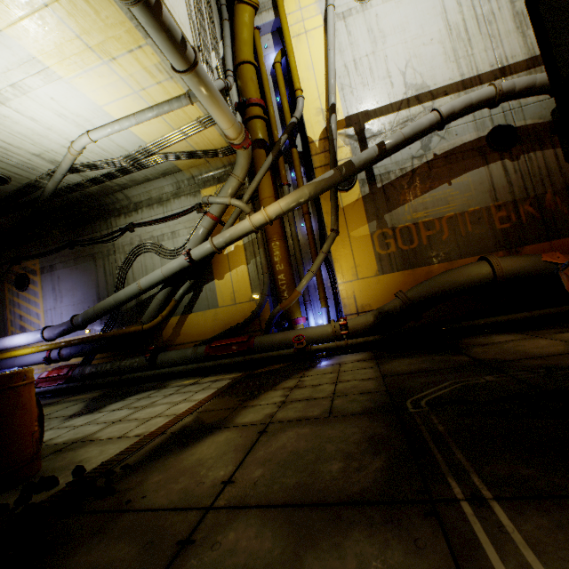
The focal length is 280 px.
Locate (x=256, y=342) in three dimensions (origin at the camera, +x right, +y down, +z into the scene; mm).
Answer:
(-844, 1754, 8570)

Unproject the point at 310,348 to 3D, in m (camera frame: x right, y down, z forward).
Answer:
(0.71, 1.73, 7.74)

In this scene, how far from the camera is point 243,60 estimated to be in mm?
10242

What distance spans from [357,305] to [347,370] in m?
3.90

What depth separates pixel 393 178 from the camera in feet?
29.9

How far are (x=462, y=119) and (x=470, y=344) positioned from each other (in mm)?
7145

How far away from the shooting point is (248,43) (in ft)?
34.2

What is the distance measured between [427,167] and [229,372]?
338 inches

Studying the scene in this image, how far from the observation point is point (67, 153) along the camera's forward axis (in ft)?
27.1

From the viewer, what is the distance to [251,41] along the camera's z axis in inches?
413

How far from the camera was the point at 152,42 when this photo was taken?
577cm

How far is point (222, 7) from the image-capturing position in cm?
1044

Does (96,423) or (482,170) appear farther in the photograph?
(482,170)

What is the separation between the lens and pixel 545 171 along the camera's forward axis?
8.14 metres

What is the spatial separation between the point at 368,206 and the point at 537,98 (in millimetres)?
5568

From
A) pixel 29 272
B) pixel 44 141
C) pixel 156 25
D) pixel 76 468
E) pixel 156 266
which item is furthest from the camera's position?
pixel 29 272

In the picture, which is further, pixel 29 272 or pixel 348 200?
pixel 29 272

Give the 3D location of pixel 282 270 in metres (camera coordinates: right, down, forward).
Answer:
(-0.07, -0.46, 9.53)

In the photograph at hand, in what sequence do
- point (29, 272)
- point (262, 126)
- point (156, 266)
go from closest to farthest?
point (262, 126)
point (156, 266)
point (29, 272)

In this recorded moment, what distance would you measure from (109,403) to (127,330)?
3700 millimetres

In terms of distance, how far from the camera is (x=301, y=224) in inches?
397

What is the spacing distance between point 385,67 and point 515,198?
5.88 m

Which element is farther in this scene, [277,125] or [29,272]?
[29,272]
